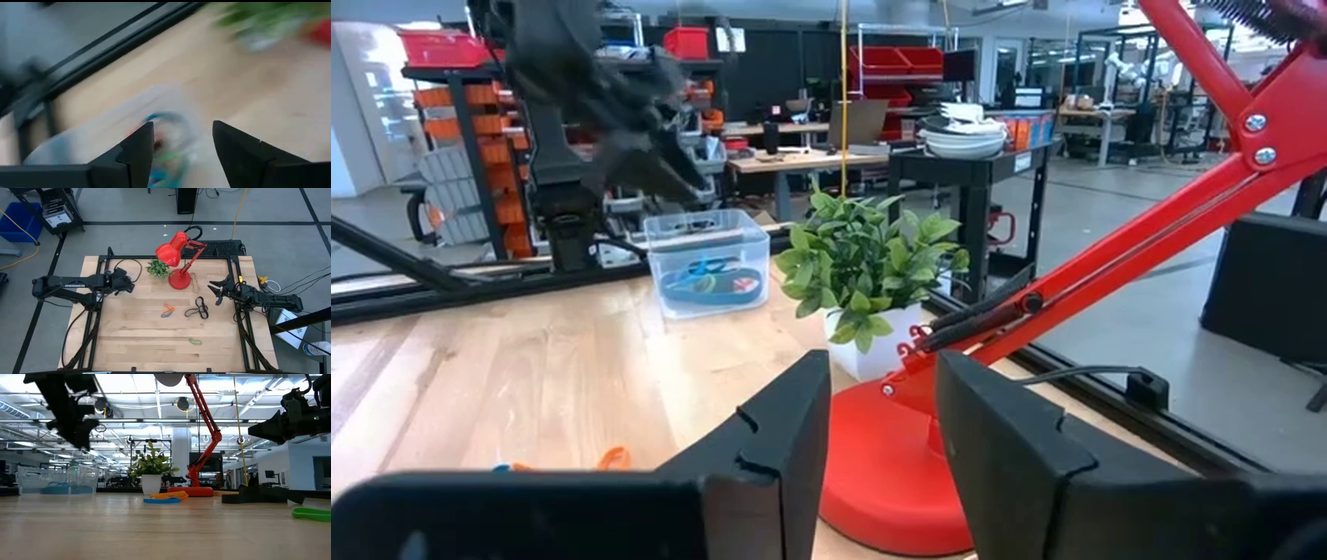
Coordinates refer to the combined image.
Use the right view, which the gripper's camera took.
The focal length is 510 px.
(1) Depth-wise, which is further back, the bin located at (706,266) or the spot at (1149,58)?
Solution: spot at (1149,58)
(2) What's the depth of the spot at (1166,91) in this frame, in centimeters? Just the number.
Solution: 470.4
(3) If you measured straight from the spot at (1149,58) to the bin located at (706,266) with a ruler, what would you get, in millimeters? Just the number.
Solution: 5534
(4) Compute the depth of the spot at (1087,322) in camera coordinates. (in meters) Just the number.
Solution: 2.330
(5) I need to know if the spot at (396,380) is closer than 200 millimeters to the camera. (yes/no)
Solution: No.
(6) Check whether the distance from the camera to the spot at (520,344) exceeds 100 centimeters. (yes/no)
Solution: No.
